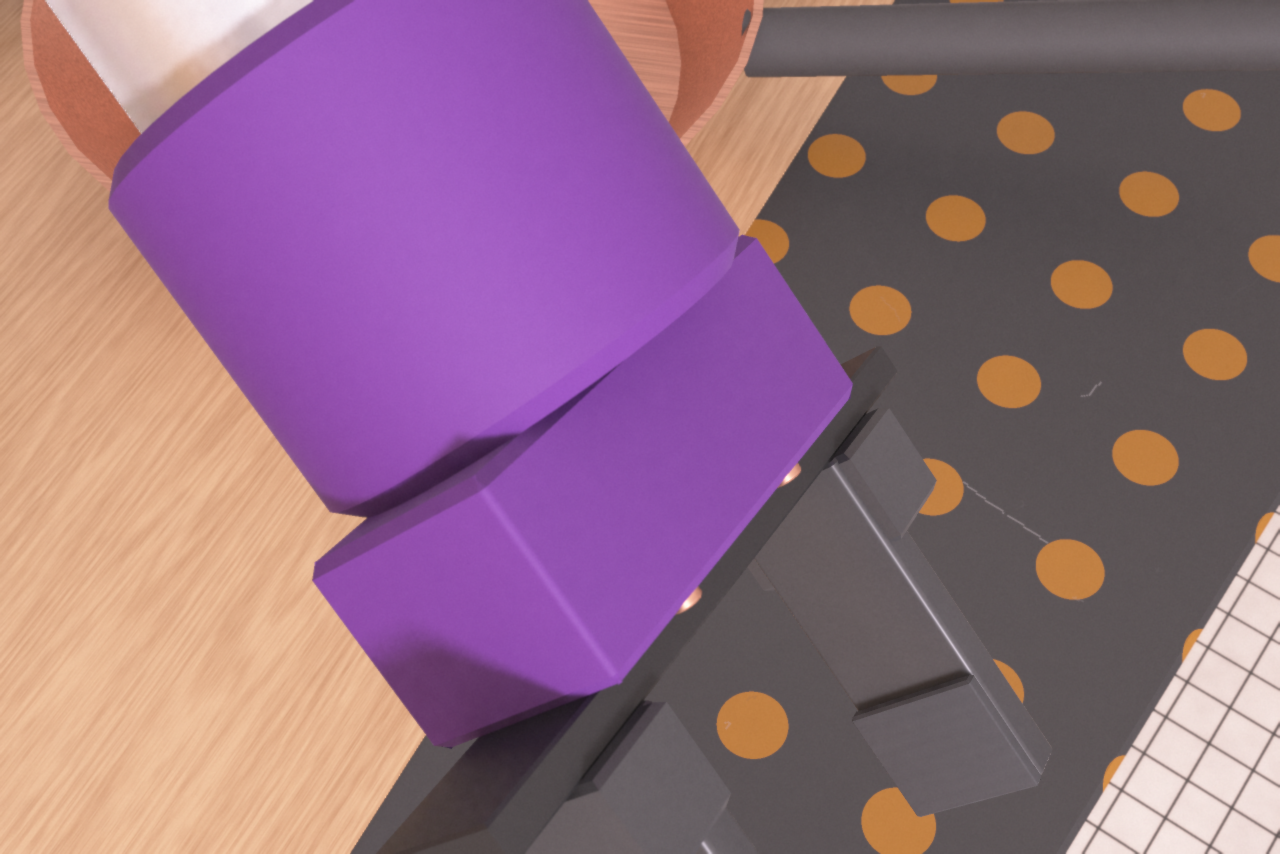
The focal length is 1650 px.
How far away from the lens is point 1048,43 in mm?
501

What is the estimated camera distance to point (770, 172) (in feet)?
1.800

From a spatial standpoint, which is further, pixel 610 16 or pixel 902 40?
pixel 610 16

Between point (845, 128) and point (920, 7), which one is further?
point (845, 128)

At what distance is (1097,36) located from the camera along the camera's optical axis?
0.496 meters

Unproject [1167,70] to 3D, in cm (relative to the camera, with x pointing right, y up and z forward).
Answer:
(16.0, 10.8, 50.1)

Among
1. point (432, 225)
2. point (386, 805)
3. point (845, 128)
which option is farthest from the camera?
point (845, 128)

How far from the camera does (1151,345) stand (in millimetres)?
510

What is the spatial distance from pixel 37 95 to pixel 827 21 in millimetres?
246

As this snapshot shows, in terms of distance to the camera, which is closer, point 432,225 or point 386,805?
point 432,225

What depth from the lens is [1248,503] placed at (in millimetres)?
479

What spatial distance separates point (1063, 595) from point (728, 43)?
20.6 centimetres

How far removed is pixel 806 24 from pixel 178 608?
0.260m

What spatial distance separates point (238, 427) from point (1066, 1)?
28.2cm

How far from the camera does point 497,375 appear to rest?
0.644 feet

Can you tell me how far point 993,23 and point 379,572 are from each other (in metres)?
0.359

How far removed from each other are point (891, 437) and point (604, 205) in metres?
0.082

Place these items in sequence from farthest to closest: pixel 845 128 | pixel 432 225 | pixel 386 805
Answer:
pixel 845 128 → pixel 386 805 → pixel 432 225

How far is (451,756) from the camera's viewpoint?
441 mm

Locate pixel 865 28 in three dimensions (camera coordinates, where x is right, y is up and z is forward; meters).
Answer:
(0.070, 0.124, 0.514)

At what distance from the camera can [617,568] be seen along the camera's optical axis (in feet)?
0.660

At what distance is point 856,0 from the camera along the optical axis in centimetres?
59.2

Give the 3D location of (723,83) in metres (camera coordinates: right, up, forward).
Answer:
(0.026, 0.106, 0.510)
